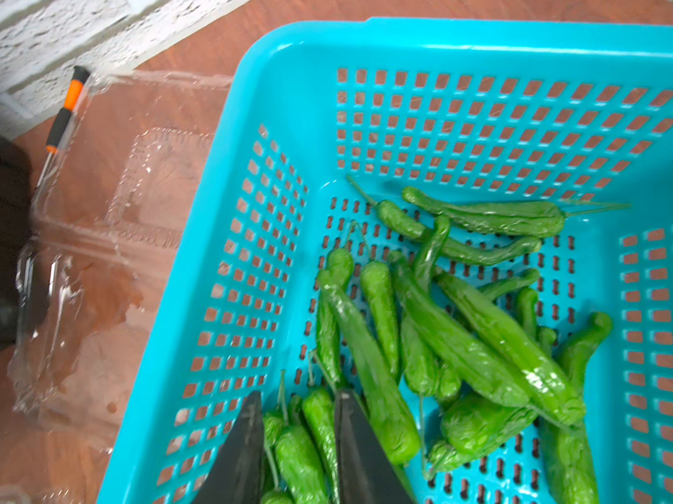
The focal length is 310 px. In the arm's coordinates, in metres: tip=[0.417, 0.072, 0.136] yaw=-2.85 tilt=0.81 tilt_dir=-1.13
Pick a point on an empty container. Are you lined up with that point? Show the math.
Empty container: pixel (125, 230)
Where the gripper would land if lowered straight down: (334, 383)
Error right in the image ≈ -0.179 m
Error up in the image ≈ 0.108 m
Image right, in the arm's axes = (cos(yaw), sin(yaw)) = (cos(-2.85), sin(-2.85)) = (-0.958, -0.287)
Image up, in the arm's axes = (-sin(yaw), cos(yaw)) = (0.287, -0.958)
Move = error right × image right + error up × image up = -0.179 × (-0.958, -0.287) + 0.108 × (0.287, -0.958) = (0.202, -0.052) m
New position = tip + move = (0.417, 0.072) + (0.202, -0.052) = (0.619, 0.020) m
Length of the move = √(0.202² + (-0.052)²) = 0.209 m
Lined up (within 0.02 m)? 0.209 ≥ 0.02, so no
